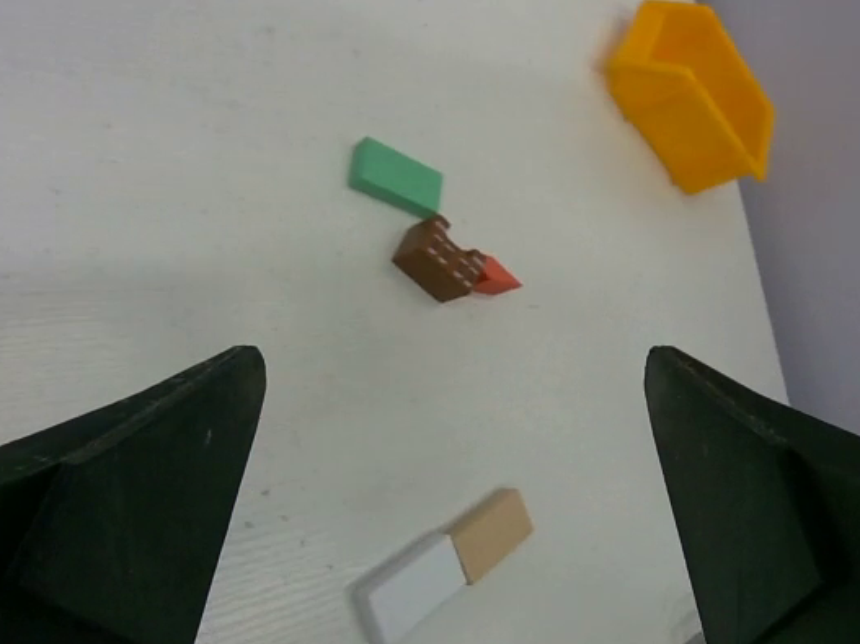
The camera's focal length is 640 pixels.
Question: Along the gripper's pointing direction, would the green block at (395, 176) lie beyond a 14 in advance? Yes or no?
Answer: No.

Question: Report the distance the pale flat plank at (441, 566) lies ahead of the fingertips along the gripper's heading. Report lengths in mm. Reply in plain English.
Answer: The approach-axis offset between the TCP and the pale flat plank at (441, 566) is 39 mm.

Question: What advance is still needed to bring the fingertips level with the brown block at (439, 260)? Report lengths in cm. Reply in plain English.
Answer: The gripper's remaining advance to be level with the brown block at (439, 260) is 18.4 cm.

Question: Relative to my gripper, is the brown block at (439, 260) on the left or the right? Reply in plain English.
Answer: From the hand's current position, the brown block at (439, 260) is to the left.

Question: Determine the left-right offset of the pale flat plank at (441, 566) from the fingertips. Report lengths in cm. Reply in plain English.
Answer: I need to move sideways to line up with the pale flat plank at (441, 566), and the move is 1.5 cm left.

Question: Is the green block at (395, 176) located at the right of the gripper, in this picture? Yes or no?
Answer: No.

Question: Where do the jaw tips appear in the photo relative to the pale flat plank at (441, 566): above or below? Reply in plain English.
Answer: In the photo, the jaw tips are above the pale flat plank at (441, 566).

